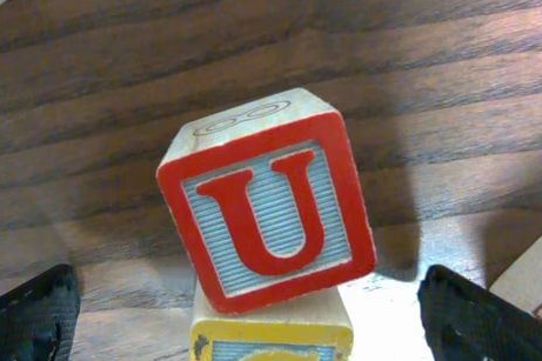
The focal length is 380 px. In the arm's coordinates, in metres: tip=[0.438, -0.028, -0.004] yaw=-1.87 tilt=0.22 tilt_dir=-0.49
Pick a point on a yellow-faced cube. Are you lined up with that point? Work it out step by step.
Yellow-faced cube: pixel (273, 341)
Spot straight below the gripper: (241, 279)
Gap right in the picture: about 0.005 m
Gap up in the picture: about 0.007 m (as if seen from straight overhead; perspective puts the point's pixel below the landing spot)
Picture right, in the arm's axes = (cos(yaw), sin(yaw)) = (cos(-1.87), sin(-1.87)) = (-0.295, -0.956)
Picture up, in the arm's axes = (-sin(yaw), cos(yaw)) = (0.956, -0.295)
Move = gap right * picture right + gap up * picture up = 0.005 * (-0.295, -0.956) + 0.007 * (0.956, -0.295) = (0.005, -0.007) m
New position = tip + move = (0.438, -0.028) + (0.005, -0.007) = (0.443, -0.035) m
Length of the move = sqrt(0.005^2 + (-0.007)^2) = 0.009 m
Lined up (within 0.02 m)? 0.009 < 0.02, so yes
